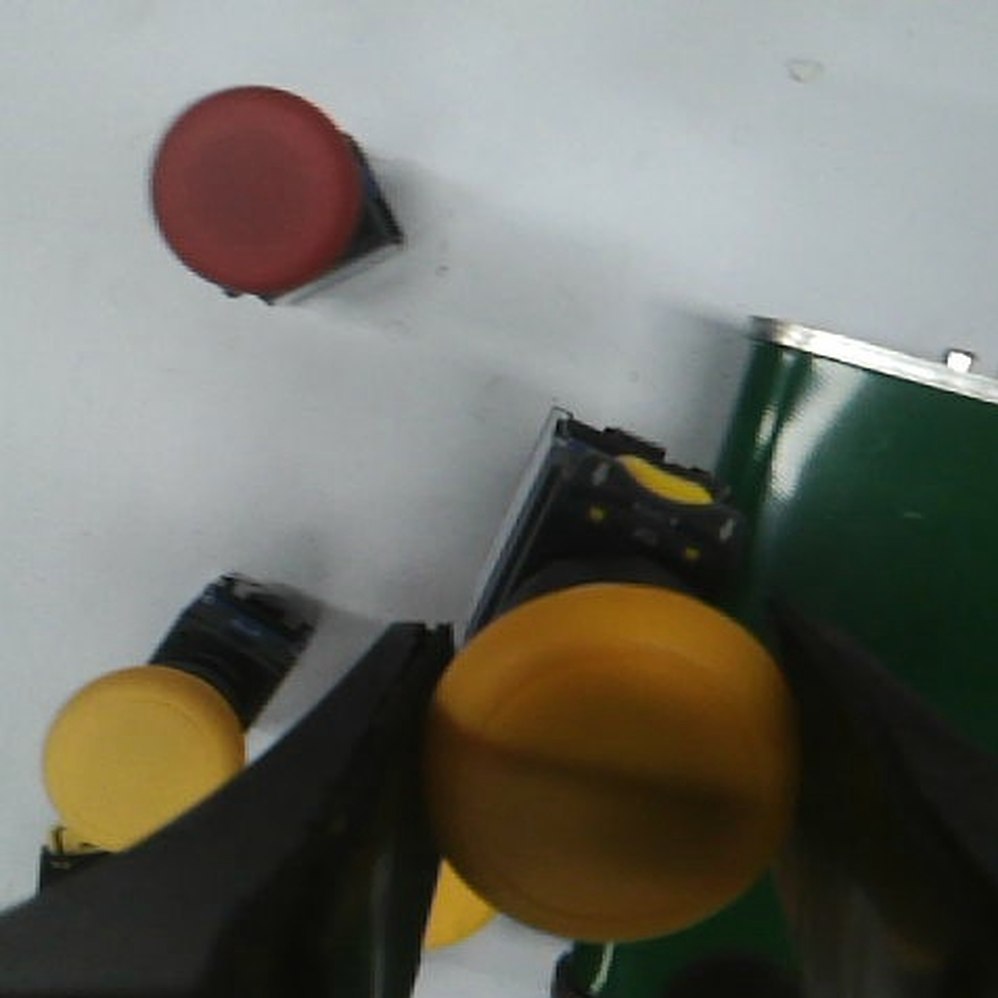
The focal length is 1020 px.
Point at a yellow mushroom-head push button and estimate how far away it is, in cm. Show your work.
Location: (614, 733)
Opposite edges: (425, 762), (796, 762)
Span in pixels = 796 - 425 = 371 px
Physical span ~ 3.8 cm
Depth = focal length * physical span / span in pixels = 1020 * 3.8 / 371 = 10.4 cm
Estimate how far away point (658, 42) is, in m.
0.27
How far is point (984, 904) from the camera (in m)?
0.07
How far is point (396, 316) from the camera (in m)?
0.27
